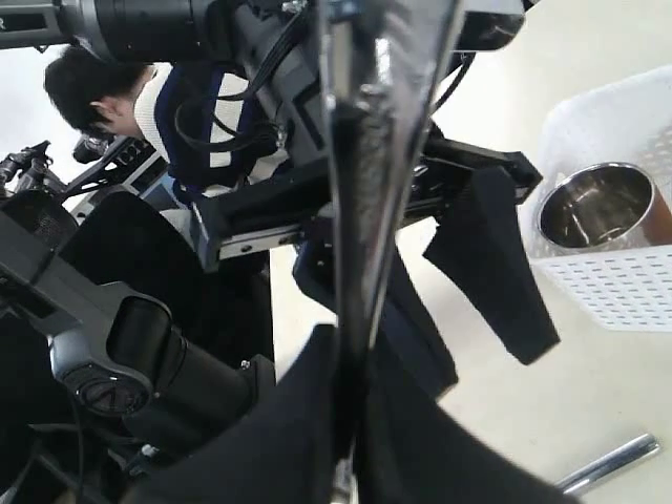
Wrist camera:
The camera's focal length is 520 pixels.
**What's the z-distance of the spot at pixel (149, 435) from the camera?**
That's 48.9 cm.

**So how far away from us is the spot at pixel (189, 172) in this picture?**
128.3 cm from the camera.

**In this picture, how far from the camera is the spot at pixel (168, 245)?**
Roughly 110.0 cm from the viewpoint.

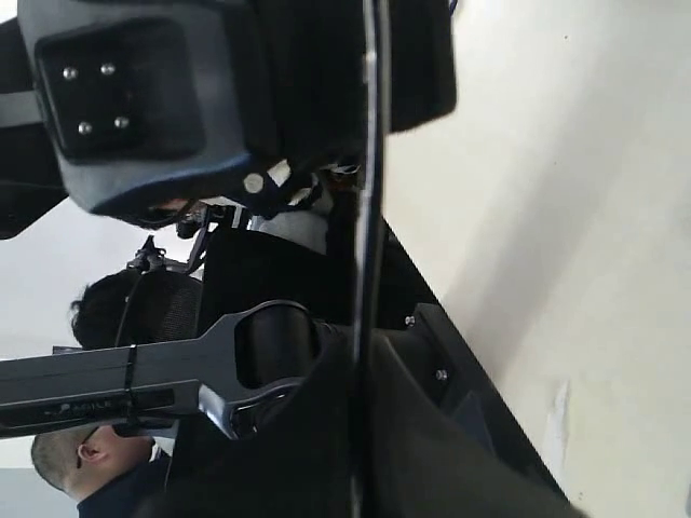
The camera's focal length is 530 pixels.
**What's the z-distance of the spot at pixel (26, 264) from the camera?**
That's 294.6 cm.

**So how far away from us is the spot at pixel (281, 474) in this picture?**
6.3 cm from the camera.

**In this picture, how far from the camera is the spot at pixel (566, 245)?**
Roughly 35.6 cm from the viewpoint.

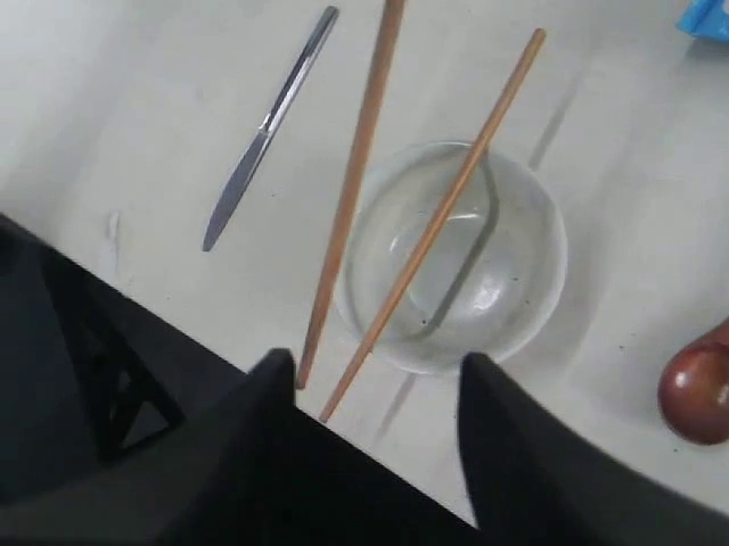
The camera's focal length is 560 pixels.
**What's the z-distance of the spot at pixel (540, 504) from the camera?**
That's 7.1 cm.

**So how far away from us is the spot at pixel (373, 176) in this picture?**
32.0 cm from the camera.

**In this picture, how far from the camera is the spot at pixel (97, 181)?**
Roughly 48.1 cm from the viewpoint.

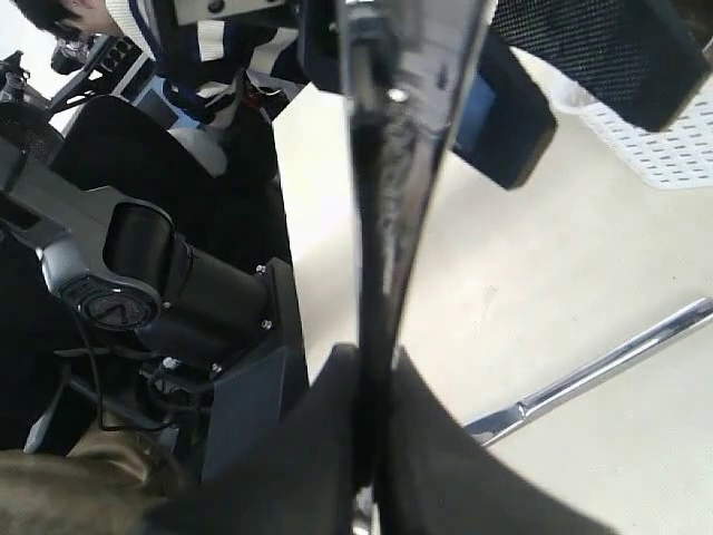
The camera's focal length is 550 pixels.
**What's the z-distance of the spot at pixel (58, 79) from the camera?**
That's 245.3 cm.

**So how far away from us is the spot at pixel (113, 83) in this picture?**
236.6 cm from the camera.

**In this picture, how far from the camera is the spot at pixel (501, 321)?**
Roughly 34.9 cm from the viewpoint.

